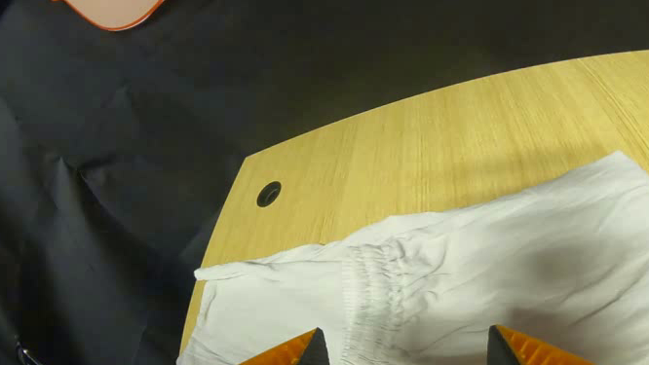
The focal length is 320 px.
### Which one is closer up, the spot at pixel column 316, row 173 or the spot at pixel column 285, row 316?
the spot at pixel column 285, row 316

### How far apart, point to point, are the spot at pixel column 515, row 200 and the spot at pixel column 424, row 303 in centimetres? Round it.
14 centimeters

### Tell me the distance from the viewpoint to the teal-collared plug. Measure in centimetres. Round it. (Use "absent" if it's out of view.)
absent

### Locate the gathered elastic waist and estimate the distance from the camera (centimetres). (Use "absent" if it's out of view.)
column 369, row 286, 25 centimeters

